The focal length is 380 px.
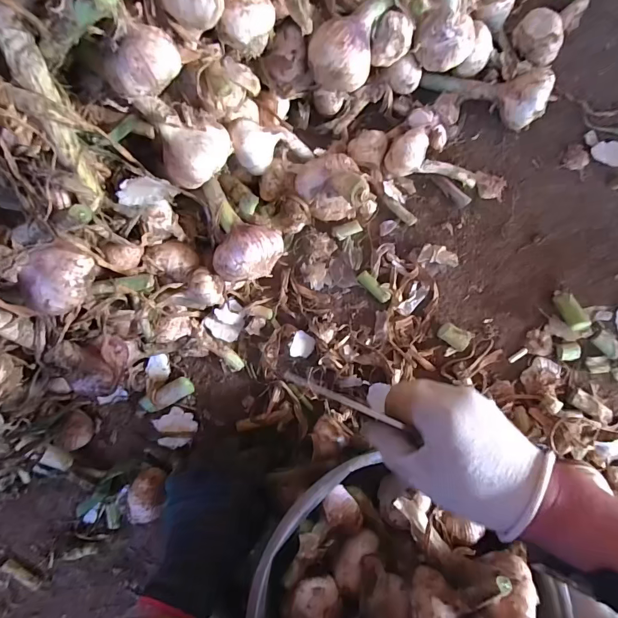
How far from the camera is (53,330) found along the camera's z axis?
333mm

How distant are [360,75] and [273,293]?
25.2 cm

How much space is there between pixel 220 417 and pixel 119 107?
341mm

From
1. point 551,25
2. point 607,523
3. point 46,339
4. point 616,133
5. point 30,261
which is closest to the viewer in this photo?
point 607,523

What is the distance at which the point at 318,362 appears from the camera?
446mm

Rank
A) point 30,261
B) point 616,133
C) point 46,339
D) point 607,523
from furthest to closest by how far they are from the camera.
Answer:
point 616,133 → point 46,339 → point 30,261 → point 607,523

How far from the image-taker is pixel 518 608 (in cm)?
28.5

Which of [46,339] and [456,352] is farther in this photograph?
[456,352]

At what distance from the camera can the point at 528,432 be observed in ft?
1.346

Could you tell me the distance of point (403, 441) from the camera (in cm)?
25.9

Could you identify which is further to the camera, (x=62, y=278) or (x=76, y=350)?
(x=76, y=350)

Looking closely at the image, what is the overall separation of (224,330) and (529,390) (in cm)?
35.8

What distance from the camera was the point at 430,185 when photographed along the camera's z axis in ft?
1.500

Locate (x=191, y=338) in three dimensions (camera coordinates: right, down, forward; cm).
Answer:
(-13.7, 3.5, 44.1)

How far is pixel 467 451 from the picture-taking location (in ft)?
0.753

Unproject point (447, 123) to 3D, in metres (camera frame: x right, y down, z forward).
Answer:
(0.163, -0.219, 0.445)

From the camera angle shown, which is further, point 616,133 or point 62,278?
point 616,133

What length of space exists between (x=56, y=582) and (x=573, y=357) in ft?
2.221

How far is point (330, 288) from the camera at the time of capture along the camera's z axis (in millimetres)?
457

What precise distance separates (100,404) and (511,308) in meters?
0.509

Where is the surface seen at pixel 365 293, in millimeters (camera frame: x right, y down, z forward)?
(68, -19, 454)

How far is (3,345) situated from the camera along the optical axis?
1.040ft

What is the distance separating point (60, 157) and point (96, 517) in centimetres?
42.4
